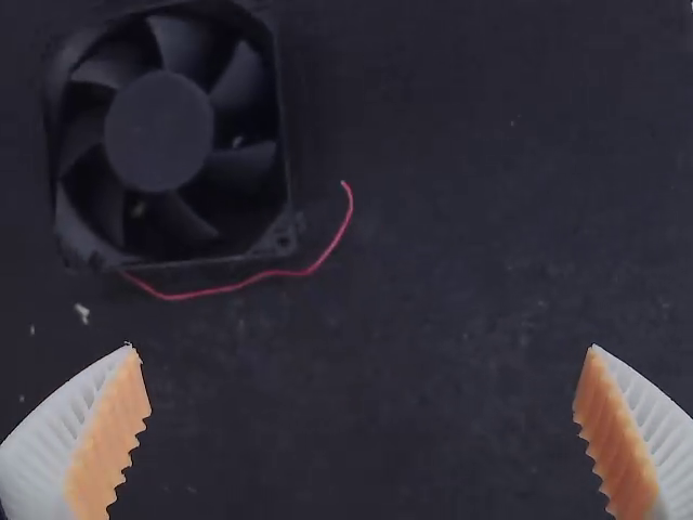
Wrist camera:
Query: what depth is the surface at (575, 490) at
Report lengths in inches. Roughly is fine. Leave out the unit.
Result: 10
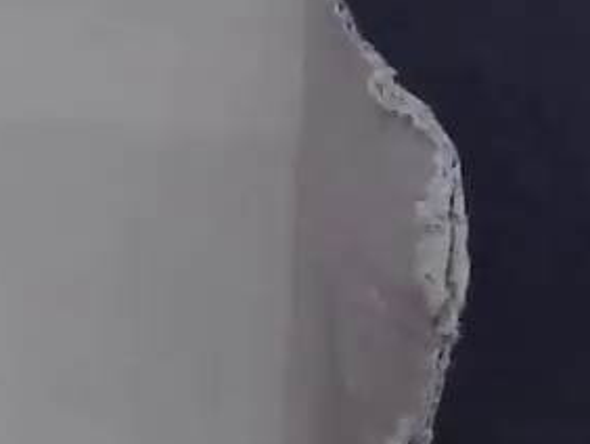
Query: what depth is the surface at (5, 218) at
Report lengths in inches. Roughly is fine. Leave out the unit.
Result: 9
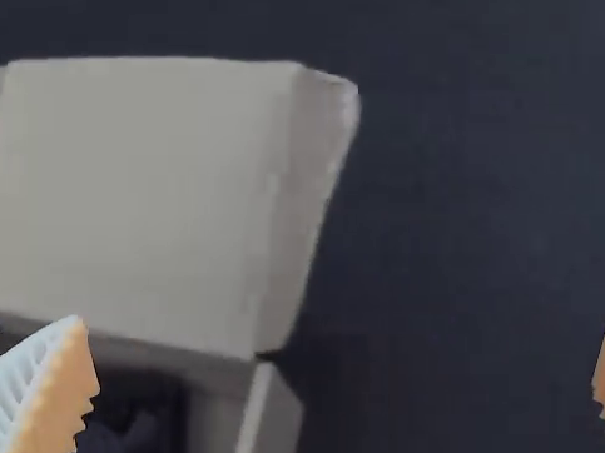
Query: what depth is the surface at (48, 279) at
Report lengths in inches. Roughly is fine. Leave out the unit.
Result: 12
